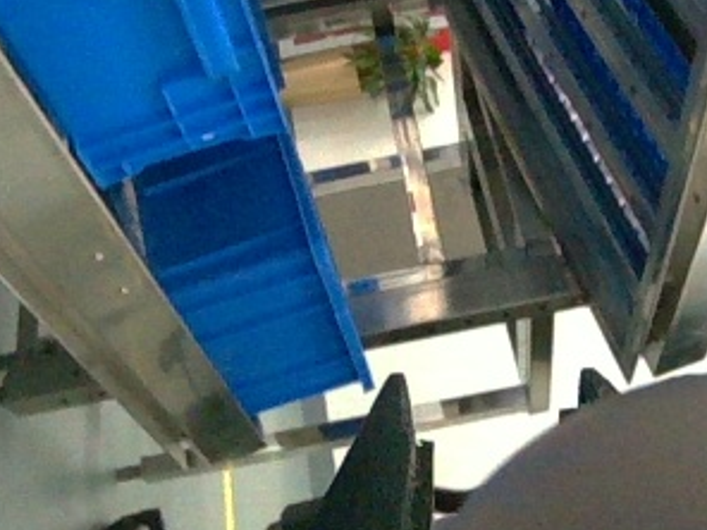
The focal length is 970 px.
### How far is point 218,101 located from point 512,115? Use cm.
76.6cm.

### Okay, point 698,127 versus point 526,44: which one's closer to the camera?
Point 698,127.

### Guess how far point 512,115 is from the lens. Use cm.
143.4cm.

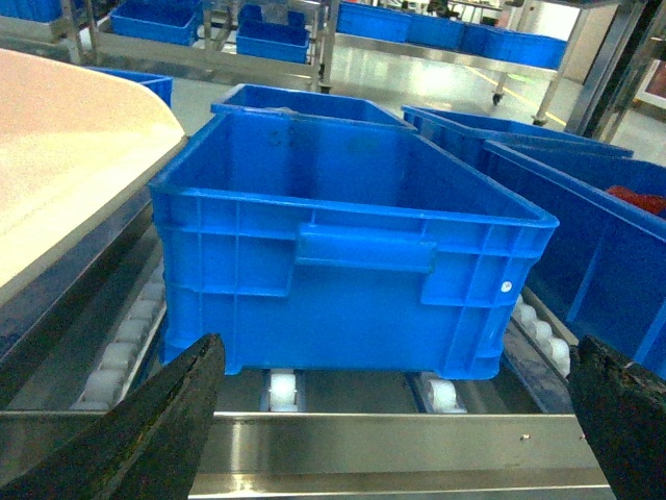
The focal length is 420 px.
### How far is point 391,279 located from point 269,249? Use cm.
10.2cm.

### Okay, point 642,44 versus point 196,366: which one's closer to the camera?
Point 196,366.

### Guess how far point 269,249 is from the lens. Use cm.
31.7cm.

